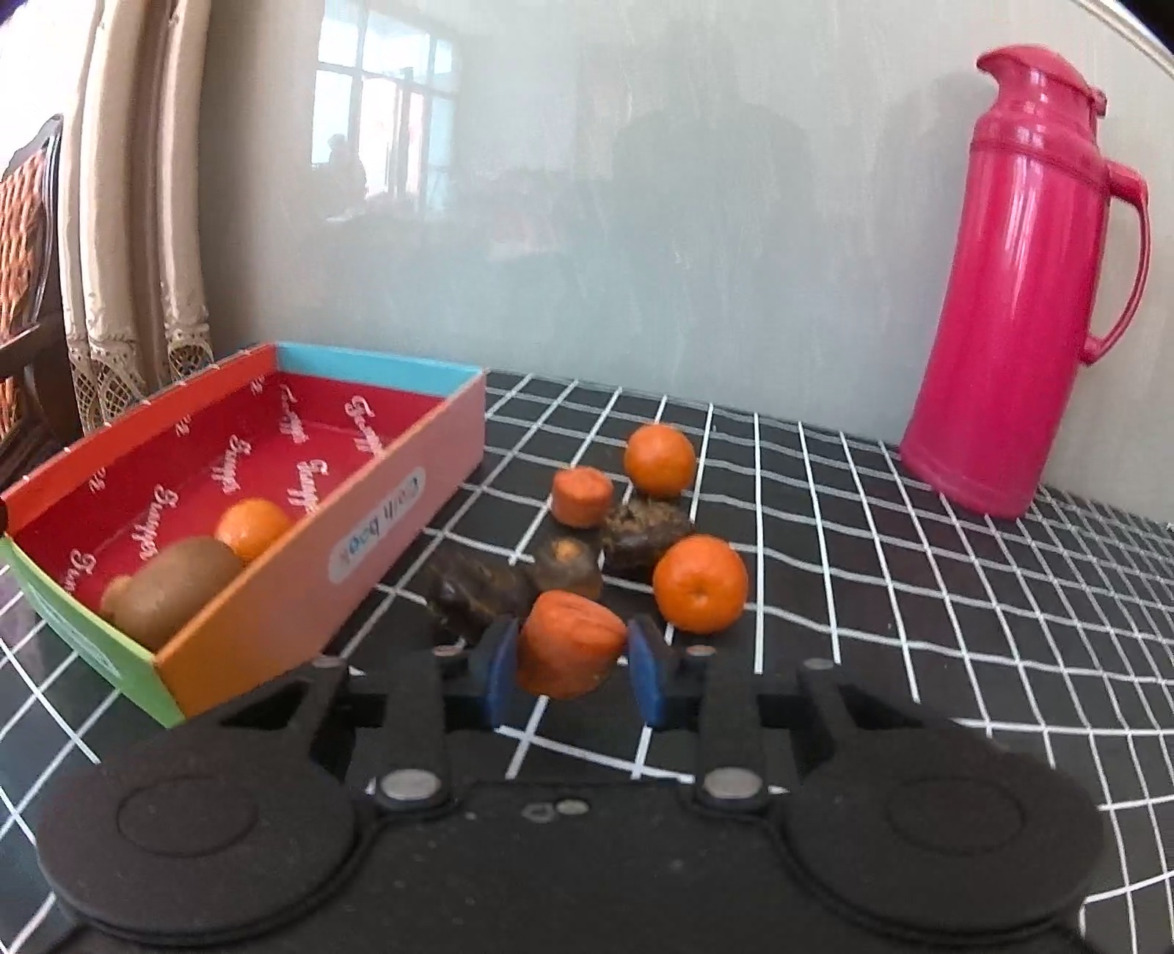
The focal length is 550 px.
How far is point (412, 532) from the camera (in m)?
0.250
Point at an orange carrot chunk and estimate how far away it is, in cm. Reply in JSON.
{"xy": [569, 650], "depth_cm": 13.0}
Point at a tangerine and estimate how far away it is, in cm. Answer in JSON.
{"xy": [254, 527], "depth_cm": 19.6}
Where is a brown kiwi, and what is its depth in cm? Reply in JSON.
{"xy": [177, 588], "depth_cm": 14.6}
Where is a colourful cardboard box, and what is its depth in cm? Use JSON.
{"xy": [382, 529], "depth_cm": 22.0}
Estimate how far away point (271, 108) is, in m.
0.422
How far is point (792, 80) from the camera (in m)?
0.322
